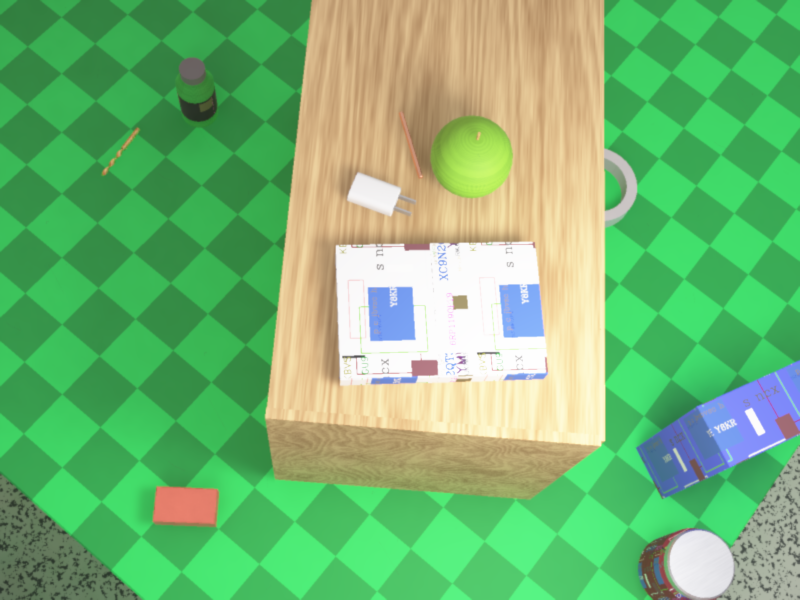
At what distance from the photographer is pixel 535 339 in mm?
909

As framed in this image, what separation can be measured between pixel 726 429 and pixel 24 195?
2.776 ft

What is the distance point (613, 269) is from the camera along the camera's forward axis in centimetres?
129.2

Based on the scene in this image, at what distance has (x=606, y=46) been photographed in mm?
1400

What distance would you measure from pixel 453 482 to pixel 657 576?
0.237 metres

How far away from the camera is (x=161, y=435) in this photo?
1.176 metres

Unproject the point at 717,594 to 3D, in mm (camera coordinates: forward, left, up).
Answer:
(1072, -326, -302)

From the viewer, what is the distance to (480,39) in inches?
40.53

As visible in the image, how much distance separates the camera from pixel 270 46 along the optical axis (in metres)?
1.355

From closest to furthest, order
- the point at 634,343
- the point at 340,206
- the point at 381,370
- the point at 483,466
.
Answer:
the point at 381,370, the point at 340,206, the point at 483,466, the point at 634,343

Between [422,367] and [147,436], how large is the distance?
42.5 centimetres

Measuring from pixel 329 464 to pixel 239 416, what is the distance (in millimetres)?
172

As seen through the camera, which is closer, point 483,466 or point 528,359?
point 528,359

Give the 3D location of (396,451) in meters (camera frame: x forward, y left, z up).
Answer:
(0.981, 0.003, -0.142)

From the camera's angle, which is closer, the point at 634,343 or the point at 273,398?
the point at 273,398

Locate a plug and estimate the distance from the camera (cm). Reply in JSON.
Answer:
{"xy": [377, 195], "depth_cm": 94.6}

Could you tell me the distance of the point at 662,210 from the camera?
1.325 meters

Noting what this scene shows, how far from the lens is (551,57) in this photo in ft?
3.378
